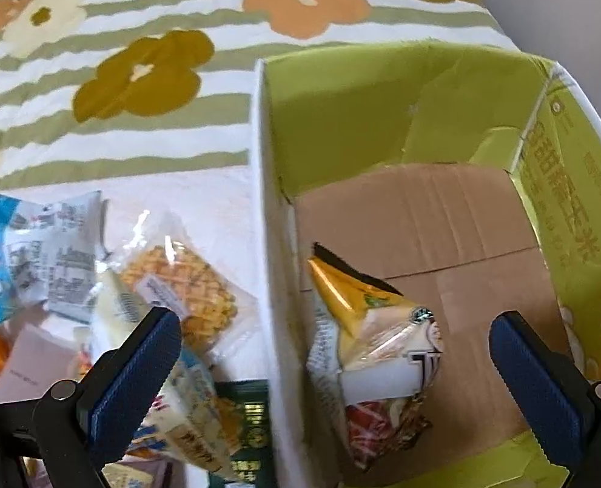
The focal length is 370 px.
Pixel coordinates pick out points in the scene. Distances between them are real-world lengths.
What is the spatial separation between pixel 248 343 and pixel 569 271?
275mm

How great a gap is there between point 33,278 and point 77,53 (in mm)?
694

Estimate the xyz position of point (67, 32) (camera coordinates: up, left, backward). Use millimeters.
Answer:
(504, 605, -690)

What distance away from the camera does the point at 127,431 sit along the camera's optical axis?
0.074 metres

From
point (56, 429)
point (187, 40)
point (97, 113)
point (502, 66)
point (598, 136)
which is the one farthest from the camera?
point (187, 40)

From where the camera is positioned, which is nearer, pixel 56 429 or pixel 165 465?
pixel 56 429

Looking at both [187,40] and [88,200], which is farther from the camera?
[187,40]

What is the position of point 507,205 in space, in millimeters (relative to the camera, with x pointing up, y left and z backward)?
(33, -192, -308)

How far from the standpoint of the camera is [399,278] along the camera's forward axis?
0.897 ft

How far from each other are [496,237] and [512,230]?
0.021m

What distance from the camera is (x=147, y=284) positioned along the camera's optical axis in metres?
0.260

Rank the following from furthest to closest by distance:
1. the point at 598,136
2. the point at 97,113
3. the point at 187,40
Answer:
1. the point at 187,40
2. the point at 97,113
3. the point at 598,136

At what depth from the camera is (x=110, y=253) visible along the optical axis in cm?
29.5

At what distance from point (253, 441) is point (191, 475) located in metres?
0.058

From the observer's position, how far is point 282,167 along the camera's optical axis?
0.937ft

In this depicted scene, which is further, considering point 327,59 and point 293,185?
point 293,185

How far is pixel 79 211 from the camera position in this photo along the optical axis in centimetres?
27.1

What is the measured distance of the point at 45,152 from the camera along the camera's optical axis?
53.6 cm

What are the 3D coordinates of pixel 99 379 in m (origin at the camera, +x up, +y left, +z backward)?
(-0.032, 0.047, -0.074)

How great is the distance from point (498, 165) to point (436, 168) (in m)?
0.070

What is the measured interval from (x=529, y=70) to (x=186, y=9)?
2.567 feet

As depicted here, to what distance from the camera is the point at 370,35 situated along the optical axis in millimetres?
701

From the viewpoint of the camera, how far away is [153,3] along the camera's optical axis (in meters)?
0.737
